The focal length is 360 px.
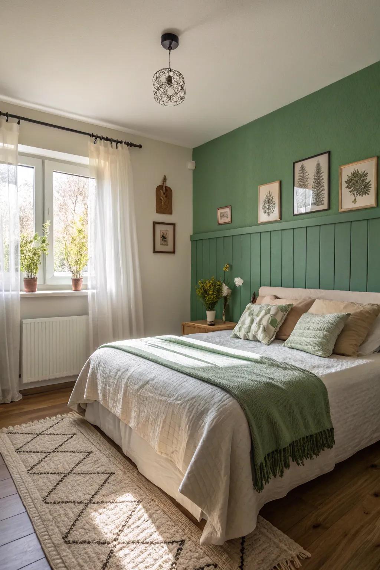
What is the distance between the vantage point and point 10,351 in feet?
10.6

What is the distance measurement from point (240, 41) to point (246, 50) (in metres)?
0.11

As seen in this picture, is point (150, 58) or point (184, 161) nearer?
point (150, 58)

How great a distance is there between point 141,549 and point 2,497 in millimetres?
841

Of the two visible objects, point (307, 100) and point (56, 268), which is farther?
point (56, 268)

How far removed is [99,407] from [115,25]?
8.39ft

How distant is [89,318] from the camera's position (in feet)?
12.0

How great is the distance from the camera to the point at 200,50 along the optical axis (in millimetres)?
2557

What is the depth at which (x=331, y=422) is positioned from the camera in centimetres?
181

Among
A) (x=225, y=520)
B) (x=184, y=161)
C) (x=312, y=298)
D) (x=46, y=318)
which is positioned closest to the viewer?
(x=225, y=520)

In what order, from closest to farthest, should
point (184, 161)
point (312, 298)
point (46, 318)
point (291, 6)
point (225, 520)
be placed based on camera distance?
point (225, 520), point (291, 6), point (312, 298), point (46, 318), point (184, 161)

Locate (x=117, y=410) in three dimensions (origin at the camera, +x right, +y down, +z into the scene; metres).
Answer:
(-0.44, 0.75, 2.13)

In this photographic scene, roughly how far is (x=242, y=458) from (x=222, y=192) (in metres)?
3.27

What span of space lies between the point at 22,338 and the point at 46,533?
6.88 feet

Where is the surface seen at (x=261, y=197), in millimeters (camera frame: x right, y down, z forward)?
(734, -898, 3672)

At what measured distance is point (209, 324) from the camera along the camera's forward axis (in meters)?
3.76

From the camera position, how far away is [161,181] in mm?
4340

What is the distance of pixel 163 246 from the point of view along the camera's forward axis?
4383 millimetres

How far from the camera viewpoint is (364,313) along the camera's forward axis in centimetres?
243

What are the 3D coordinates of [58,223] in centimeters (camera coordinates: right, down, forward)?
(-141, -66, 383)

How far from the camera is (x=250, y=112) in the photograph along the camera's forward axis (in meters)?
3.58

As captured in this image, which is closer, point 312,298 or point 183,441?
point 183,441

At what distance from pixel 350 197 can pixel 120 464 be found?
258cm
